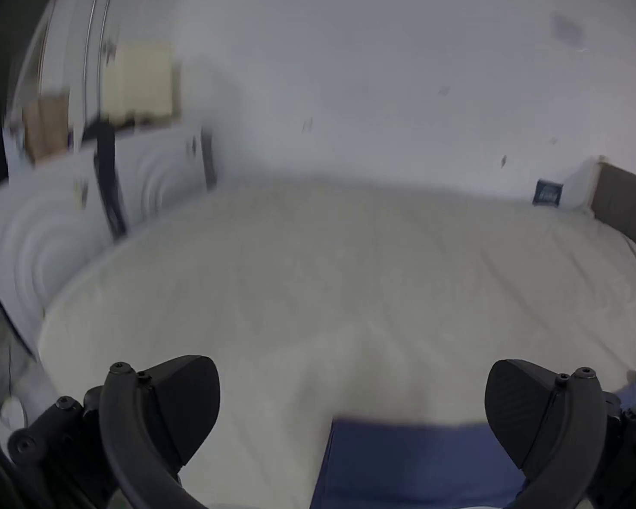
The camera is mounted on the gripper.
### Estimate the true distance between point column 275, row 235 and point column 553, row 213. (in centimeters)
roughly 118.2 cm

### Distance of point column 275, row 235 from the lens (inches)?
roughly 25.5 in

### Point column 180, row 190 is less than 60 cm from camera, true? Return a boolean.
false

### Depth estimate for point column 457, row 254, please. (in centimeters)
roughly 53.2 cm

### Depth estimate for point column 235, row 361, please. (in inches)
roughly 13.3 in

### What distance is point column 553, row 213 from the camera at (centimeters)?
roughly 74.5 cm

